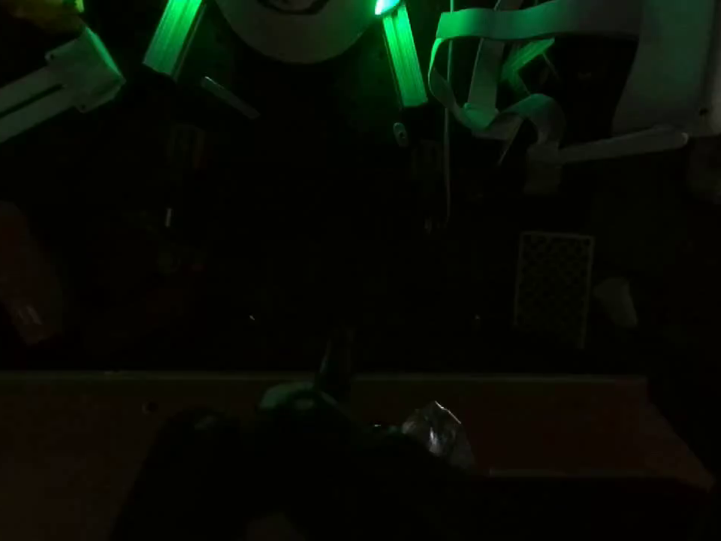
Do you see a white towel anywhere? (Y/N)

N

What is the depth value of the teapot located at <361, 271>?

No teapot in view

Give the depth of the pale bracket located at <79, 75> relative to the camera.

Approximately 42.6 centimeters

